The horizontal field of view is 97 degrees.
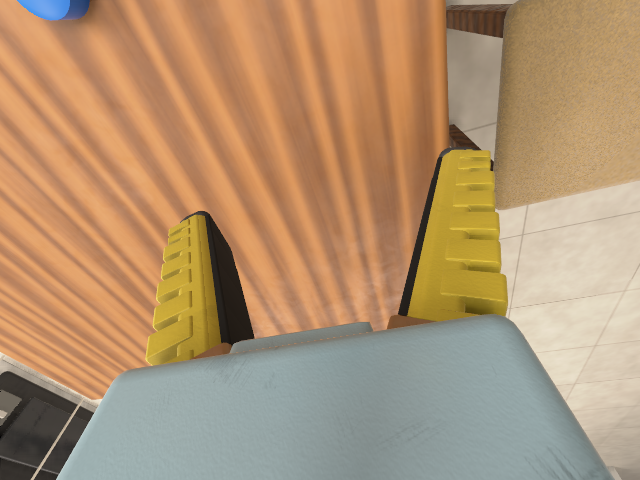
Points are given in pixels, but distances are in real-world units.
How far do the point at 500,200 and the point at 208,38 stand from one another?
70.6 cm

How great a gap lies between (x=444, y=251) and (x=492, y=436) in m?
0.047

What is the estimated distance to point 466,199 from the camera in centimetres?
8.9

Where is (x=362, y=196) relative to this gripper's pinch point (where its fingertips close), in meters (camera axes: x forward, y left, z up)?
(0.266, -0.059, 0.046)

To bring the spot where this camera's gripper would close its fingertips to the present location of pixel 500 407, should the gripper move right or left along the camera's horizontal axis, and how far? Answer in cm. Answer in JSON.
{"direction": "right", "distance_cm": 2.2}

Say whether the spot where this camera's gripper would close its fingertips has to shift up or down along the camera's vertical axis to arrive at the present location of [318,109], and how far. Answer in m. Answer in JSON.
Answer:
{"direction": "up", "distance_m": 0.137}

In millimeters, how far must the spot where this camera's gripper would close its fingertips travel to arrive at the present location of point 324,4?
249

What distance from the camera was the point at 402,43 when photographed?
0.291m

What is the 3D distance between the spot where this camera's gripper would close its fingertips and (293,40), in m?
0.244

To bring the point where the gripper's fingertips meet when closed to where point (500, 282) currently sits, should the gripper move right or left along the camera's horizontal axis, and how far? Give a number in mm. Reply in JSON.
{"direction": "right", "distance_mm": 39}

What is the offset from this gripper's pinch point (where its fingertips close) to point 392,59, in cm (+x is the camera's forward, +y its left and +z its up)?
(16.0, -7.5, 17.4)

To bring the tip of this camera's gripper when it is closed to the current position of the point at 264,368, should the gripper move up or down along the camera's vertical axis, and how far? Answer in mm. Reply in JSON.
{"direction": "down", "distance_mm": 39}

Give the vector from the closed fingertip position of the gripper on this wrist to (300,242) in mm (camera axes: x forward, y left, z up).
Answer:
(323, 33, -20)

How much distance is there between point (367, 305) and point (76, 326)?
64.3 cm

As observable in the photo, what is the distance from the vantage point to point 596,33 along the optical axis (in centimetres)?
48.8

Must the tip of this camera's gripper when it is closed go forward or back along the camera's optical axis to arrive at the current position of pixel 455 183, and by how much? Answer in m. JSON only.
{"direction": "back", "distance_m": 0.042}

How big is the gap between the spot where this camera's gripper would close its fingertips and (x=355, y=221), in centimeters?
29.9

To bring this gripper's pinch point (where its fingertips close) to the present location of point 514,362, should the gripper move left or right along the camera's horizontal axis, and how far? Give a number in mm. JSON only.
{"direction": "right", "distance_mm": 27}

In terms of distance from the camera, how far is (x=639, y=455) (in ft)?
11.308

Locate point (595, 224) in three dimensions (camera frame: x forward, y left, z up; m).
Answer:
(1.338, -1.295, 0.073)
